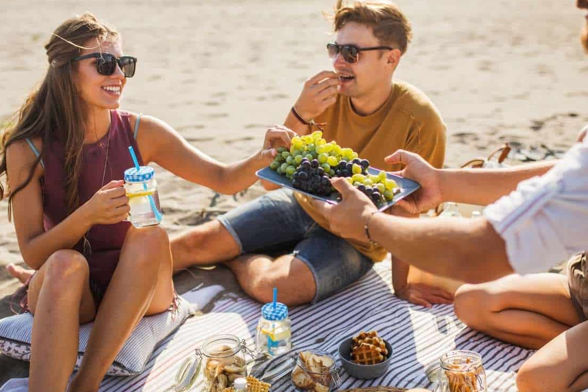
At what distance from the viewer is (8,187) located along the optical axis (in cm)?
352

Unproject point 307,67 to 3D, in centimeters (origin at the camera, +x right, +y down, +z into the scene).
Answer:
(25, -228, 1120)

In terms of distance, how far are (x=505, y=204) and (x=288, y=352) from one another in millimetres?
1924

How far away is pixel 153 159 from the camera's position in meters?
4.19

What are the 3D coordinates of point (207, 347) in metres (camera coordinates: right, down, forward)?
(-0.48, 0.84, 3.52)

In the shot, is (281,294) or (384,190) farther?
(281,294)

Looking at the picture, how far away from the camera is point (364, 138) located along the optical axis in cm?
450

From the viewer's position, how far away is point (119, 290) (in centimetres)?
327

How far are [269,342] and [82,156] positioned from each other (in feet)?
5.04

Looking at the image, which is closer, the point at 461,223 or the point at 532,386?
the point at 461,223

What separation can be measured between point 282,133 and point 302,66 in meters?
7.58

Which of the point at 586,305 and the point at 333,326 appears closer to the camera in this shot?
the point at 586,305

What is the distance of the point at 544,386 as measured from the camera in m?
3.10

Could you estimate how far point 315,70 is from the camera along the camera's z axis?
11.0 m

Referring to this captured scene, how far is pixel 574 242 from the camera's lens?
7.02ft

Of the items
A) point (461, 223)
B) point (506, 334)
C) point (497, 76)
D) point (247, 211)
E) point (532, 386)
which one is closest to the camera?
point (461, 223)

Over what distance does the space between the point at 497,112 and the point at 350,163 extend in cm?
563

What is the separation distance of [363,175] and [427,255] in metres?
0.99

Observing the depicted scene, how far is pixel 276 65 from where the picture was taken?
37.2 ft

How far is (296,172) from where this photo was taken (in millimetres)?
3434

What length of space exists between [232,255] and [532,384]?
2351 millimetres

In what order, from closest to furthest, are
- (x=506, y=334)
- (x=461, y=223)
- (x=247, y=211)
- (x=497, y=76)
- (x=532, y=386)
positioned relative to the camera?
(x=461, y=223) → (x=532, y=386) → (x=506, y=334) → (x=247, y=211) → (x=497, y=76)

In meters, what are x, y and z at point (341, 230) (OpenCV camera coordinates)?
(0.22, 0.16, 2.90)
